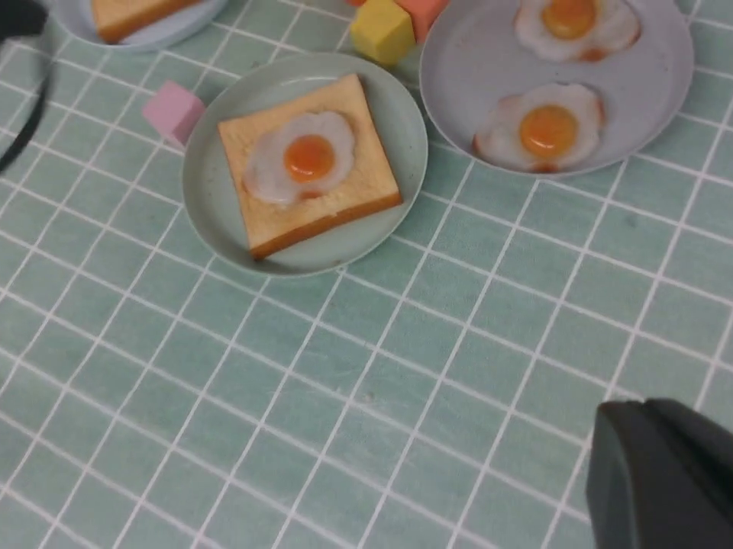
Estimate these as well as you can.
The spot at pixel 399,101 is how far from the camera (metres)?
0.519 m
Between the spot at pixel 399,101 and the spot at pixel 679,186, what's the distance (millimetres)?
204 mm
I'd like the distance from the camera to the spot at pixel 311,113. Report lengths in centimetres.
51.9 cm
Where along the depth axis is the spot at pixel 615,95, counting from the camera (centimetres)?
49.6 cm
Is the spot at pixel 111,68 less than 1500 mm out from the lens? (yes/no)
Yes
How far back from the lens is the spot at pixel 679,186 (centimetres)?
46.6 cm
